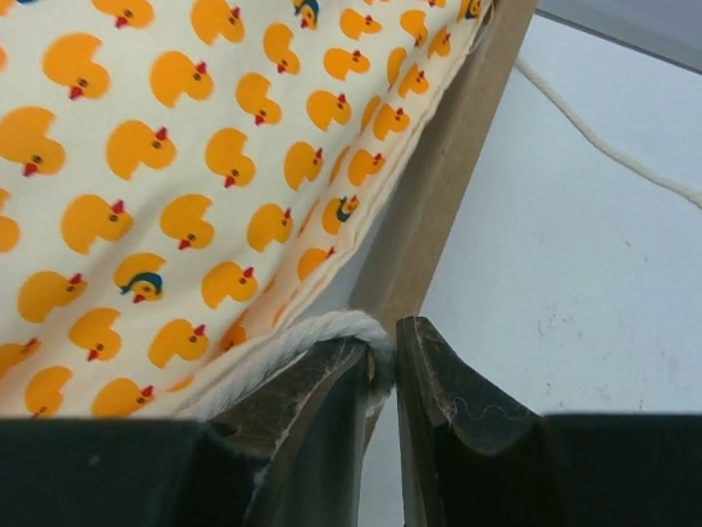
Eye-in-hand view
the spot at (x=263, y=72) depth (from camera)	169 millimeters
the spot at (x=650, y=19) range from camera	441 millimeters
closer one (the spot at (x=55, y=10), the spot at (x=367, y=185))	The spot at (x=55, y=10)
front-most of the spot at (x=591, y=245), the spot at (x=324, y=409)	The spot at (x=324, y=409)
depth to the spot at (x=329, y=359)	106 millimeters
